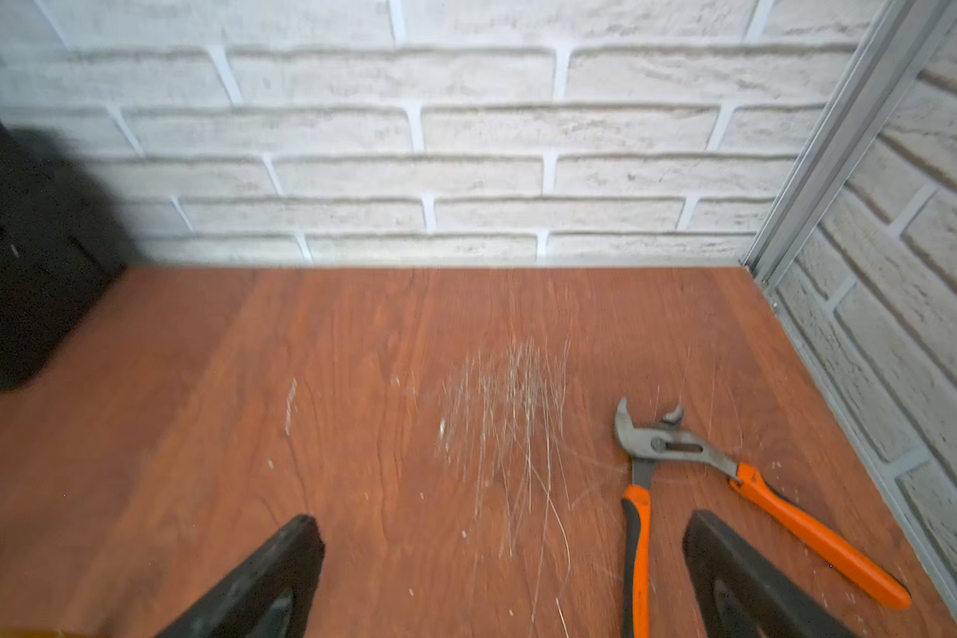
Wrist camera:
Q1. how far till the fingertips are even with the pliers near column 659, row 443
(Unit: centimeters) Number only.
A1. 15.7

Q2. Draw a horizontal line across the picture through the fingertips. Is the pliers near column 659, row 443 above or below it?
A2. above

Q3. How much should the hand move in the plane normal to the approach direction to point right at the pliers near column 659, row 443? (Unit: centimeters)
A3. right: 11.4; down: 11.6

